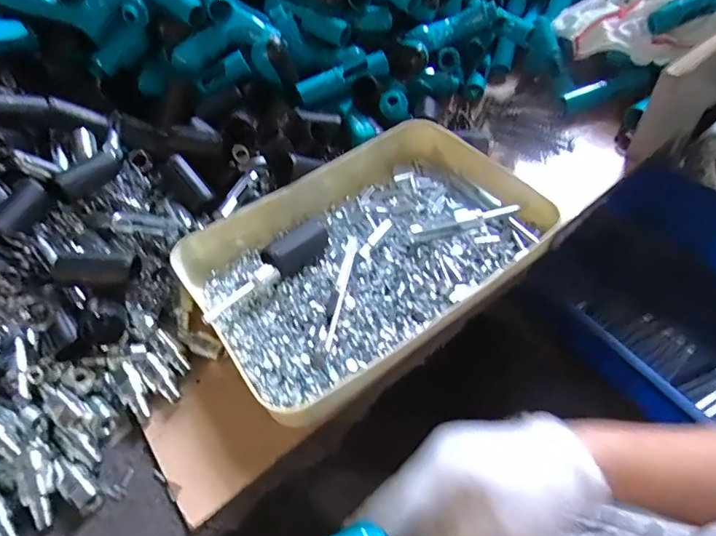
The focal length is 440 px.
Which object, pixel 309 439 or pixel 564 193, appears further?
pixel 564 193

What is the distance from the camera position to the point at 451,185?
505 millimetres

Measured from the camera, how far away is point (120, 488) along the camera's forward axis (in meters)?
0.35

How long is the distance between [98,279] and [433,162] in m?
0.37

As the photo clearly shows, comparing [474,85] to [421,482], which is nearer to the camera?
[421,482]

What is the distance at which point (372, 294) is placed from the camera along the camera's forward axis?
38.7cm

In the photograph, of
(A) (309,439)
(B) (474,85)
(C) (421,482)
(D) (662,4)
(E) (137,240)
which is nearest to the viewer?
(C) (421,482)

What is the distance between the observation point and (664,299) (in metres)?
0.81

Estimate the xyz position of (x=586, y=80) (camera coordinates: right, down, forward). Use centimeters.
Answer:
(30.4, -24.9, 58.4)

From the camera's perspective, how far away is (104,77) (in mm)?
556

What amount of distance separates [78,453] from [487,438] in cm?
31.5

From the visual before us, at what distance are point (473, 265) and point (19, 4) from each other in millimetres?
574

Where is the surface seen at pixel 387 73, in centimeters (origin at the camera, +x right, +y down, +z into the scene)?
(3.9, -25.3, 57.2)

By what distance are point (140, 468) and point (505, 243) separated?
1.219 feet

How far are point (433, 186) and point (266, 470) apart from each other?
0.33m

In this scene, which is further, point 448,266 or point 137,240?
point 137,240

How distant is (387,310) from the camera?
376mm

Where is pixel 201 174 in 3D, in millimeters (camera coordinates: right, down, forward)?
(-178, -106, 505)

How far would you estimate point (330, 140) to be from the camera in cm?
54.1

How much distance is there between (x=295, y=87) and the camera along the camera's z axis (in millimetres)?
543

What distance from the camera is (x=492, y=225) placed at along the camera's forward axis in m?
0.45

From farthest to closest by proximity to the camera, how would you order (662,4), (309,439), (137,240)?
1. (662,4)
2. (137,240)
3. (309,439)

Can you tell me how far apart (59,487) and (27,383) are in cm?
8.7
